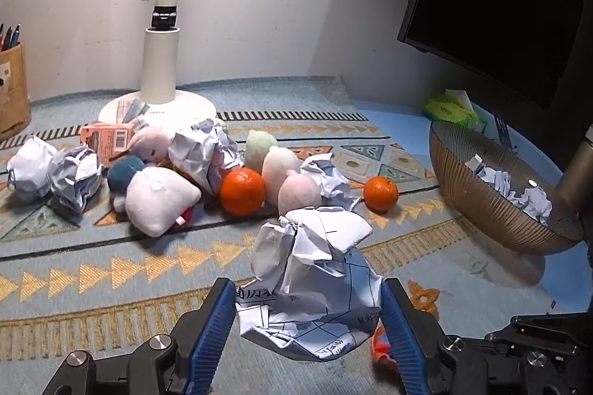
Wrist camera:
Query: Measuring distance in pixels from the image's bottom edge, which of the orange near (241, 190) or the green tissue pack is farther?
[a] the green tissue pack
[b] the orange
Result: [a]
Query: If the photo were flipped vertically, which side would the ribbed brown bowl near (470, 192) be on, left or right?
[a] right
[b] left
Result: [a]
Query: Looking at this photo directly, which side of the picture is the green tissue pack on, left or right?
[a] left
[b] right
Result: [b]
Query: Someone behind the camera has a finger on the orange near (241, 190). Should I tell them to slide it right or left to reach the green tissue pack?
[a] right
[b] left
Result: [a]
Query: If the camera focused exactly on the orange near (241, 190), would the crumpled paper ball be blurred because it lies in front of the focus or behind the focus?
[a] in front of the focus
[b] behind the focus
Result: [a]
